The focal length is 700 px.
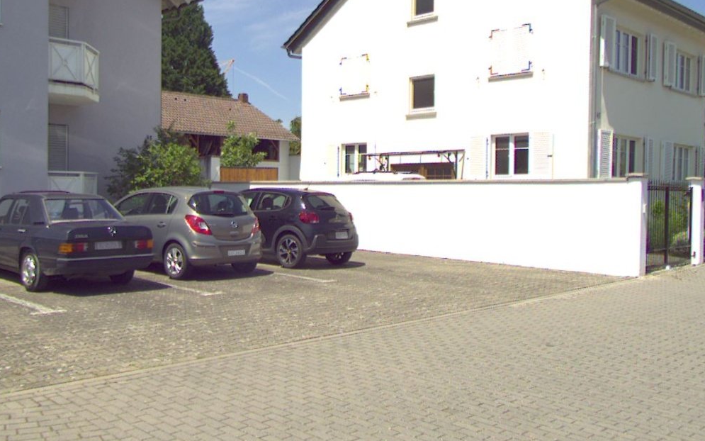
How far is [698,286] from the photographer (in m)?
12.4

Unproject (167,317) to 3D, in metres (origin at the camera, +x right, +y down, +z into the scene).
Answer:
(-2.10, 1.06, 7.78)

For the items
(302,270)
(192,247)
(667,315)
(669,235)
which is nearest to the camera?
(667,315)

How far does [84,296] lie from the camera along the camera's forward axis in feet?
29.7

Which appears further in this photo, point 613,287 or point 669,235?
point 669,235

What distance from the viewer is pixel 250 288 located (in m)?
10.2

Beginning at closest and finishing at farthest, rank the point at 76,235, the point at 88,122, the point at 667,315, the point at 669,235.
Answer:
the point at 76,235
the point at 667,315
the point at 88,122
the point at 669,235

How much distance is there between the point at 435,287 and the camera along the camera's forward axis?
434 inches

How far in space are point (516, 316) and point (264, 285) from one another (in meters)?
3.66

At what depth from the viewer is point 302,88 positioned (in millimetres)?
25587

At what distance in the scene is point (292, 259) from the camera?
14.6 metres

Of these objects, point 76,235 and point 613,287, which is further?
point 613,287

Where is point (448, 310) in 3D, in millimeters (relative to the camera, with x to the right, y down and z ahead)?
(1166, 1086, 9104)

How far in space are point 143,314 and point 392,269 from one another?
256 inches

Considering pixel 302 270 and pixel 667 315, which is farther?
pixel 302 270

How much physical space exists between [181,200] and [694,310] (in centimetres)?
746

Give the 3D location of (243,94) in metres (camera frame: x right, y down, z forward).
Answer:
(-6.52, -7.16, 41.02)

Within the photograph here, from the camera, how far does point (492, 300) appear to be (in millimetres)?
10043

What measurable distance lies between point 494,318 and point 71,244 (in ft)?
18.0

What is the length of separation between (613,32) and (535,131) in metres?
3.06

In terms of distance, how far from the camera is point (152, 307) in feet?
27.6

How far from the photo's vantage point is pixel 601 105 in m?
19.4

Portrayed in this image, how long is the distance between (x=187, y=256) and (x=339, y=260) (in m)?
4.16
